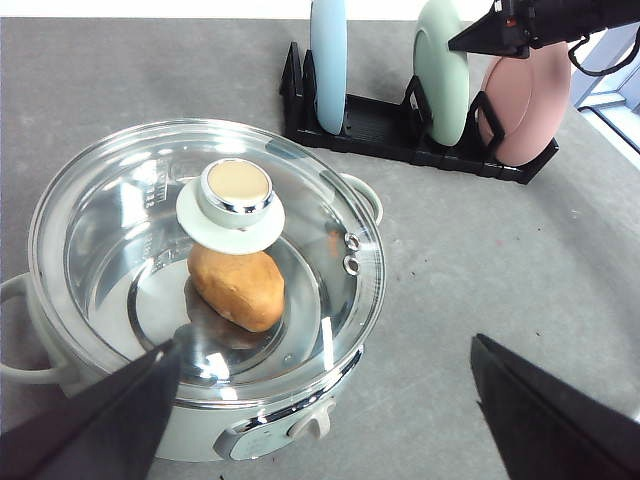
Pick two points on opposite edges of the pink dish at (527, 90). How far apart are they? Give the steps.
Actual size ≈ 10.8 cm
Edges: (496, 112), (568, 98)
Apparent size = √((568 − 496)² + (112 − 98)²) = 73 px
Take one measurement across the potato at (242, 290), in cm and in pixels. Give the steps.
Actual size ≈ 7.3 cm
Edges: (193, 284), (283, 295)
Apparent size = √((283 − 193)² + (295 − 284)²) = 91 px
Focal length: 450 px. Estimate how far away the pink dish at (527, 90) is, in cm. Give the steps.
Distance = focal length × actual size ÷ apparent size = 450 × 10.8 ÷ 73 = 66.6 cm
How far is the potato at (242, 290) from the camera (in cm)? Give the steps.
Distance = focal length × actual size ÷ apparent size = 450 × 7.3 ÷ 91 = 36.1 cm
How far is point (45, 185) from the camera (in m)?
0.47
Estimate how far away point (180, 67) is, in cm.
65.8
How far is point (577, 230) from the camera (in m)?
0.71
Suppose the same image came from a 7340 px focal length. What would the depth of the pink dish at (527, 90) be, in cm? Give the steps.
Distance = focal length × actual size ÷ apparent size = 7340 × 10.8 ÷ 73 = 1085.9 cm
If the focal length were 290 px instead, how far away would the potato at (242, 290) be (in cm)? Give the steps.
Distance = focal length × actual size ÷ apparent size = 290 × 7.3 ÷ 91 = 23.3 cm
